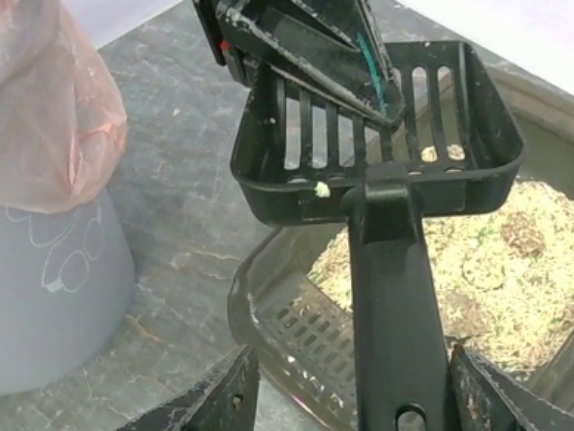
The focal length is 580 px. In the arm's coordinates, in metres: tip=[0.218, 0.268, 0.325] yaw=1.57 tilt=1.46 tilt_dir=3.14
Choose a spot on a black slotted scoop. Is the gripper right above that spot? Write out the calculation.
Black slotted scoop: at (407, 362)
Going straight down, the gripper lands at: (351, 360)
Offset right in the picture ~ 0.013 m
Offset up in the picture ~ -0.005 m
Picture right, in the arm's axes = (cos(yaw), sin(yaw)) = (cos(1.57), sin(1.57)) = (0.001, 1.000)
Picture up, in the arm's axes = (-sin(yaw), cos(yaw)) = (-1.000, 0.001)
Move = offset right * picture right + offset up * picture up = 0.013 * (0.001, 1.000) + (-0.005) * (-1.000, 0.001) = (0.005, 0.013) m
New position = tip + move = (0.218, 0.268) + (0.005, 0.013) = (0.223, 0.281) m
Distance to move = sqrt(0.005**2 + 0.013**2) = 0.014 m
Lined up (within 0.02 m)? 0.014 < 0.02, so yes
